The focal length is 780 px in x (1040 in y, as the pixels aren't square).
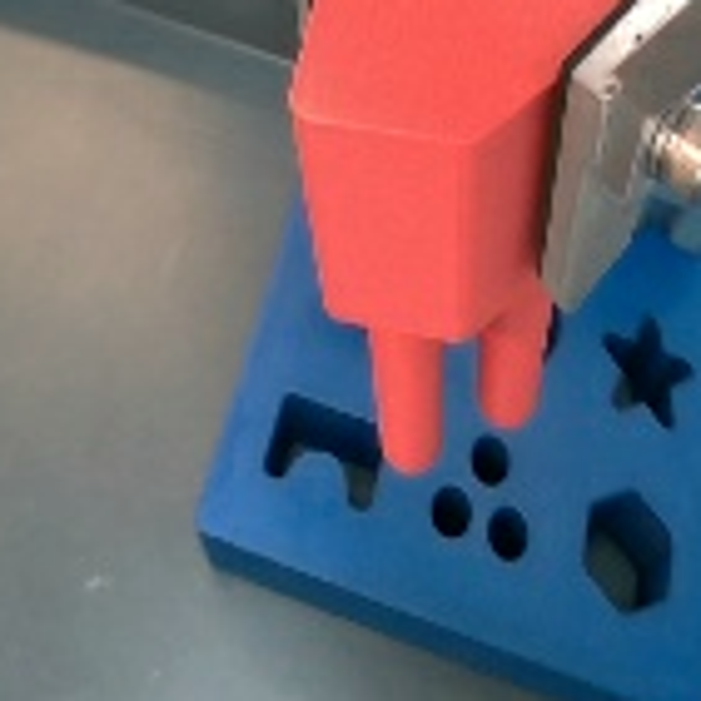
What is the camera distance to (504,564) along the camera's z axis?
1.119 feet

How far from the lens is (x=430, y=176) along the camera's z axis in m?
0.111

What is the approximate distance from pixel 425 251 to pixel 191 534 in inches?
11.76

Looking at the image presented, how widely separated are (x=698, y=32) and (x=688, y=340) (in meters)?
0.309

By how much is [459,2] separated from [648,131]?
0.033 m

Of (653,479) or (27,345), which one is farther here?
(27,345)

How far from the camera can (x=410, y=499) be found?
1.149 ft

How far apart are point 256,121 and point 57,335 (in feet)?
0.486

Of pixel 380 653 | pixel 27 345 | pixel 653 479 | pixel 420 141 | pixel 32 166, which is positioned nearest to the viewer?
pixel 420 141

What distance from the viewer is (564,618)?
333 millimetres

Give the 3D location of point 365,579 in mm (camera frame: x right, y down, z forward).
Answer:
(7, 73, 339)

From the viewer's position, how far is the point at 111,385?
42.2 centimetres

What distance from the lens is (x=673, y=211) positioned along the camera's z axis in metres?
0.390

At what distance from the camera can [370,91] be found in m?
0.110

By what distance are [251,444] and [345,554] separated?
0.187ft

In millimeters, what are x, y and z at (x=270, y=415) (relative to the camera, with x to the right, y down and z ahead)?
(-36, 22, 363)

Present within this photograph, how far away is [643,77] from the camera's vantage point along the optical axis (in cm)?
10.0

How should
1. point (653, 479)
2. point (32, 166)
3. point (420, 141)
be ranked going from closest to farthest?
point (420, 141) < point (653, 479) < point (32, 166)

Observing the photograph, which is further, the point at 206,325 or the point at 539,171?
the point at 206,325

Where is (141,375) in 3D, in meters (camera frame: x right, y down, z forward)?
(-0.110, 0.009, 0.424)

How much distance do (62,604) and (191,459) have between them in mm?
77

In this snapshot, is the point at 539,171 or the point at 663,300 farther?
the point at 663,300

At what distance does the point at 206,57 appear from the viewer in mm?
495
